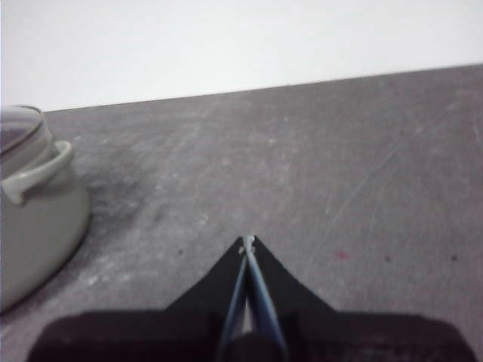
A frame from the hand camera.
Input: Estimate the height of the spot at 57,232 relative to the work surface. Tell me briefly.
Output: Its height is 0.050 m.
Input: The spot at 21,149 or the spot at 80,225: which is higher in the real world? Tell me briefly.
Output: It's the spot at 21,149.
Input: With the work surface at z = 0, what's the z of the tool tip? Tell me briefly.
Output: The tips are 0.141 m up.
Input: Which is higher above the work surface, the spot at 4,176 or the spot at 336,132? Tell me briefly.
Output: It's the spot at 4,176.
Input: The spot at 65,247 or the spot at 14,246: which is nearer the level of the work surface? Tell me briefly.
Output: It's the spot at 65,247.
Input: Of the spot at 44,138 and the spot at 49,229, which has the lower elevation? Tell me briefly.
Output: The spot at 49,229 is lower.
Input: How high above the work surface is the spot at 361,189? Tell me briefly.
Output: Its height is 0.000 m.
